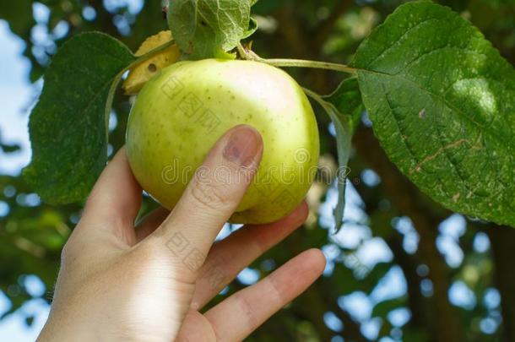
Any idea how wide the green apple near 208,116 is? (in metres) 0.071 metres
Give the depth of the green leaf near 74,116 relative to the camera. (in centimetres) 47.1 centimetres
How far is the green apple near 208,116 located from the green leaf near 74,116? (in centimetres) 9.7 centimetres
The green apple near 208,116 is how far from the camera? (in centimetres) 39.6 centimetres
